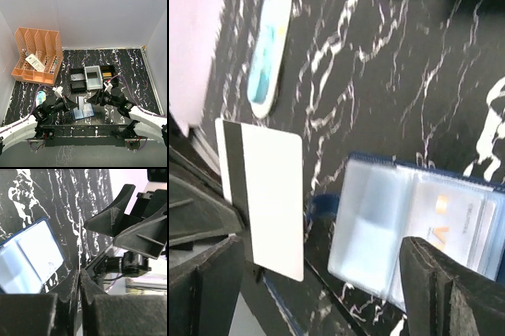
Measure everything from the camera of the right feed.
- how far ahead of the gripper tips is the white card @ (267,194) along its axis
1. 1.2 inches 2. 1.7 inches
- 2
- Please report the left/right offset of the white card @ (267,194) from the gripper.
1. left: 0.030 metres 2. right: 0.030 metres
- 1
